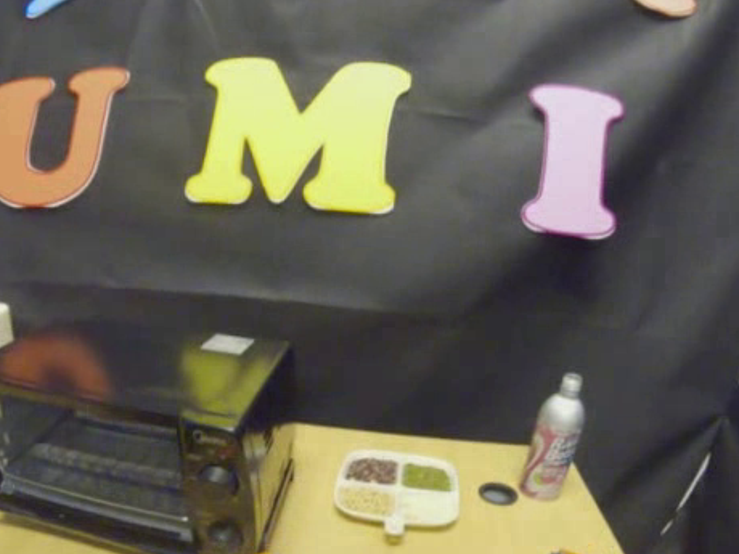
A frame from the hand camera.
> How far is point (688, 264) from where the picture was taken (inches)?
Roughly 30.4 in
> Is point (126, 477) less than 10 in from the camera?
No
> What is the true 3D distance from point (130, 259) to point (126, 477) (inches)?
Roughly 16.7 in
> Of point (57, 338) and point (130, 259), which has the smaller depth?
Point (57, 338)
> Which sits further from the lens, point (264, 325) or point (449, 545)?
Point (264, 325)
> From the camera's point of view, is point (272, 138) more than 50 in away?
No
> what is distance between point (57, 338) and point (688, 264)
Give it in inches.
Roughly 38.0 in
